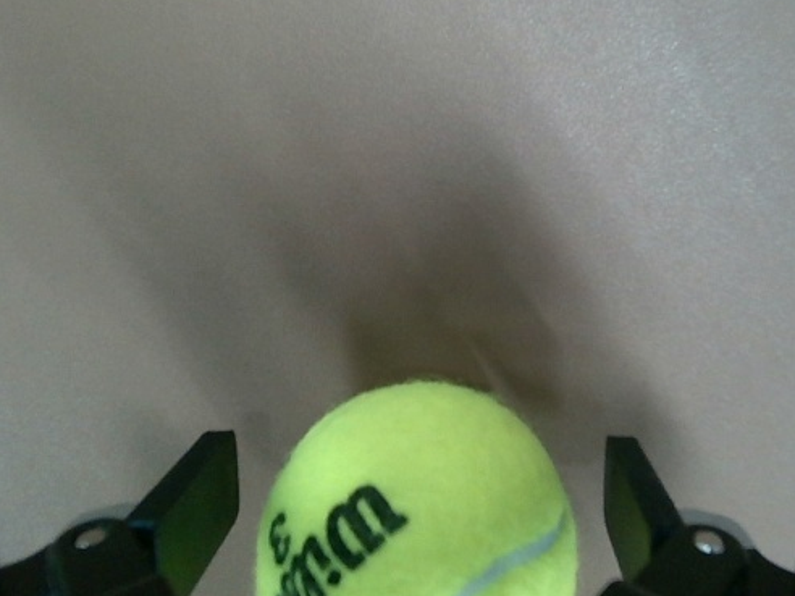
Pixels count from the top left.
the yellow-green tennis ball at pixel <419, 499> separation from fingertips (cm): 5.2
